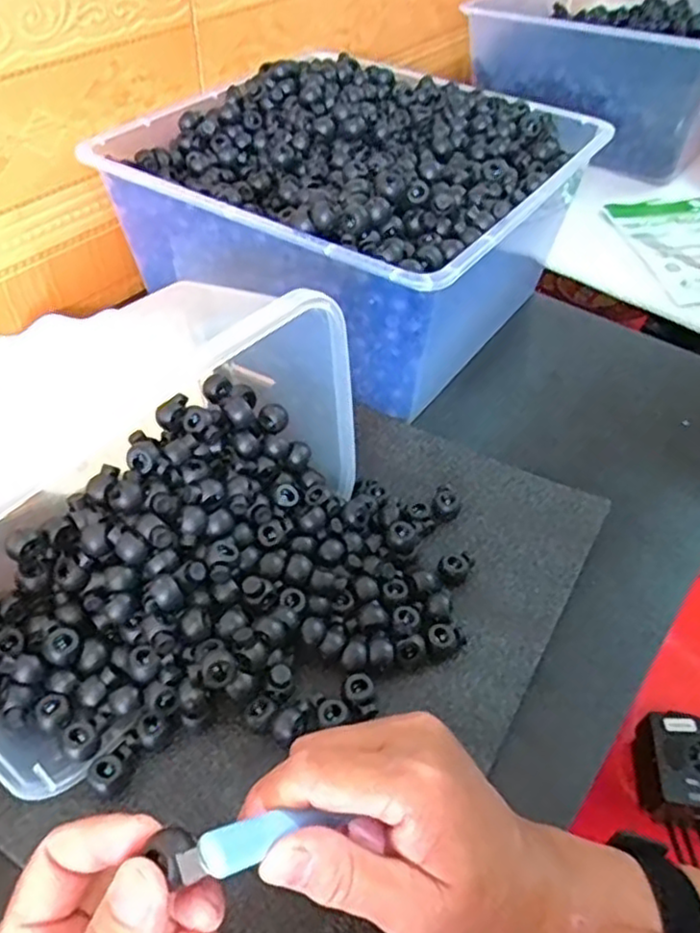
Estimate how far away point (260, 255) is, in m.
0.494
